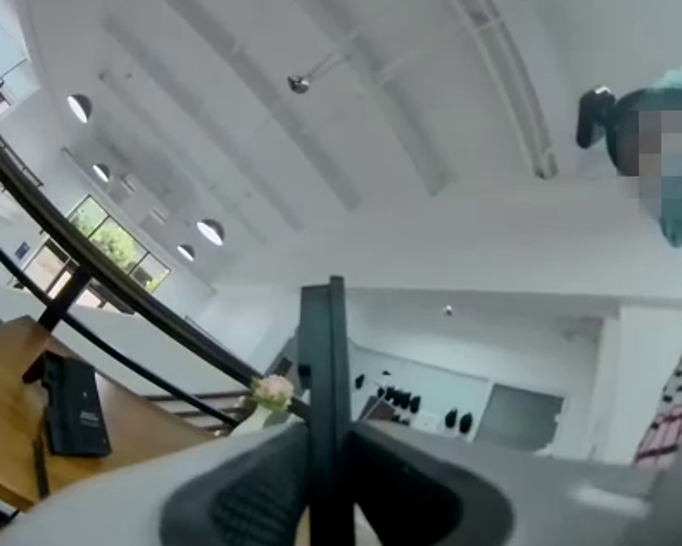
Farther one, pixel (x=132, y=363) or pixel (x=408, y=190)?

pixel (x=408, y=190)

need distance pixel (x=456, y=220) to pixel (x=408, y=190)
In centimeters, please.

roughly 117 cm

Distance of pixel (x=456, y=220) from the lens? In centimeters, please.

roughly 247 cm

